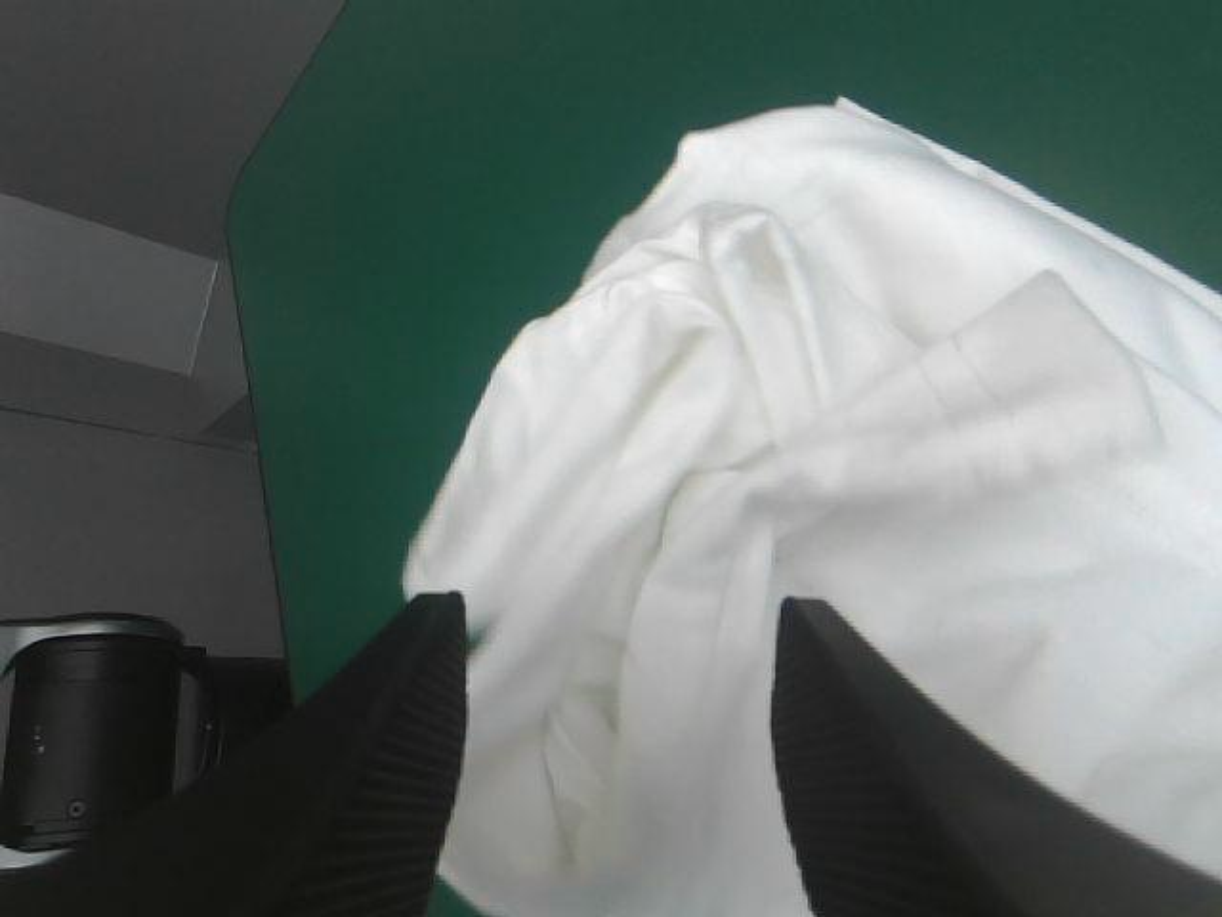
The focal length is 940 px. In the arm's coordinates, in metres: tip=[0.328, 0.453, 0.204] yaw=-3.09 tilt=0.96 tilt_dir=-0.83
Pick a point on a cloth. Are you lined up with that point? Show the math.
Cloth: at (850, 373)
Where the gripper would land if it went straight down: (970, 697)
Error right in the picture ≈ -0.020 m
Error up in the picture ≈ 0.078 m
Picture right, in the arm's axes = (cos(yaw), sin(yaw)) = (cos(-3.09), sin(-3.09)) = (-0.999, -0.052)
Picture up, in the arm's axes = (-sin(yaw), cos(yaw)) = (0.052, -0.999)
Move = error right × picture right + error up × picture up = -0.020 × (-0.999, -0.052) + 0.078 × (0.052, -0.999) = (0.024, -0.077) m
New position = tip + move = (0.328, 0.453) + (0.024, -0.077) = (0.352, 0.376) m
Length of the move = √(0.024² + (-0.077)²) = 0.081 m
Lined up (within 0.02 m)? 0.081 ≥ 0.02, so no
